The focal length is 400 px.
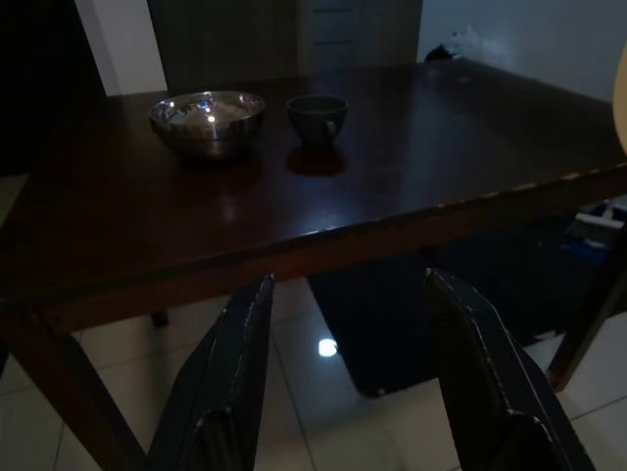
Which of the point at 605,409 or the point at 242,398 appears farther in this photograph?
the point at 605,409

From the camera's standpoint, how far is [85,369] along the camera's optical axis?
1.380 feet

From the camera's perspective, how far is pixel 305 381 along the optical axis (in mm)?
1001

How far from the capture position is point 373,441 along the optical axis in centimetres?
86.6

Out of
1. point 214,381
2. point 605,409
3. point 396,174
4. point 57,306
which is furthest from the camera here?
point 605,409

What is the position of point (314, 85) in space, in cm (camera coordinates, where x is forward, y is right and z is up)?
(87.7, -1.0, 31.7)

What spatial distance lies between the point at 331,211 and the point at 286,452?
656 mm

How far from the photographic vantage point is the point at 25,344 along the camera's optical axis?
355 mm

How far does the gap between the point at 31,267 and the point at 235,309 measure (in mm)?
379

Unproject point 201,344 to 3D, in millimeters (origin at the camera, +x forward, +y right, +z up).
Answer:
(82, -24, -23)

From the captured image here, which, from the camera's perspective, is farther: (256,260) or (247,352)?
(256,260)

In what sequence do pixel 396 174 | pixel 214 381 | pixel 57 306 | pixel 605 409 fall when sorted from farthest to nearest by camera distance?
pixel 605 409 → pixel 396 174 → pixel 57 306 → pixel 214 381

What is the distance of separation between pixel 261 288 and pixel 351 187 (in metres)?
0.384

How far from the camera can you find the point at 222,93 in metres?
0.609

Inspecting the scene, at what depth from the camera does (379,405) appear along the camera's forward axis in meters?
0.940

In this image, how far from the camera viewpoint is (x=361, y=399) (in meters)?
0.954

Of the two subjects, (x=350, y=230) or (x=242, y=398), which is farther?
(x=350, y=230)

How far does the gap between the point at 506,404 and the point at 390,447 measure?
90.4cm

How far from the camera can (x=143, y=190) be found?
1.583ft

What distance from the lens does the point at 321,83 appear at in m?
0.884

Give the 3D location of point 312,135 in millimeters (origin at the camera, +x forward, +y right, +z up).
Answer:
(565, -10, 134)

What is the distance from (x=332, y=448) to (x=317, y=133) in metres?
0.670

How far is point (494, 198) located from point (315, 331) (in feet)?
2.567
